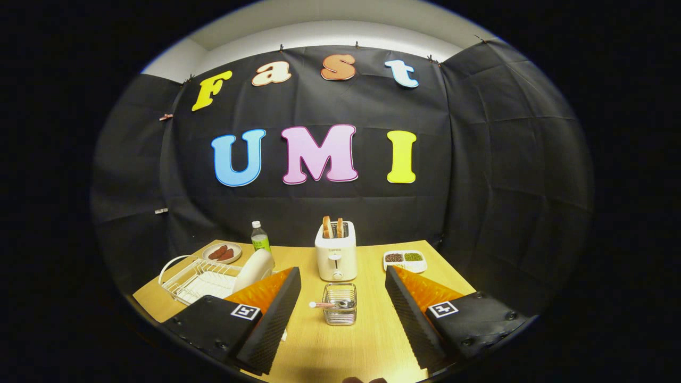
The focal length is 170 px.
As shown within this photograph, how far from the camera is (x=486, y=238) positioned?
0.670m

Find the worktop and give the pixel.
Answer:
(367,340)

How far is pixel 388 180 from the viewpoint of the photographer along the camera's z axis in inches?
32.15

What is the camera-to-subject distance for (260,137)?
2.330 ft

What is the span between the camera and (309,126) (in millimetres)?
730

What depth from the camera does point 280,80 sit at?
66.4 centimetres

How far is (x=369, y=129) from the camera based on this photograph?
0.764m

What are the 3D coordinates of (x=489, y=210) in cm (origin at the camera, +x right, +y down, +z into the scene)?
(73.6, 7.2, 66.2)

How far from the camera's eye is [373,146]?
780 millimetres

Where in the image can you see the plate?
[254,269]

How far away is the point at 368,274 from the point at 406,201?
0.478m

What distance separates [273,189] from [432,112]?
97.2 centimetres

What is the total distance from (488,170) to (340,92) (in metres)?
0.876

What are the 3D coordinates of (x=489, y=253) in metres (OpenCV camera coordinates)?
(0.757, 0.331, 0.636)

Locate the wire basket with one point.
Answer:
(340,304)

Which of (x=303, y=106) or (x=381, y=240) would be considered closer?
(x=303, y=106)

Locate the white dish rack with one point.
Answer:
(198, 281)

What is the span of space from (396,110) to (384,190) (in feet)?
1.599

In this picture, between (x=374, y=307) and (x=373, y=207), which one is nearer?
(x=374, y=307)

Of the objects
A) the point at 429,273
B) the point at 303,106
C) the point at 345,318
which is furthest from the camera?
the point at 303,106

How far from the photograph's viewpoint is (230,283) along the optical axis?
1.353 feet
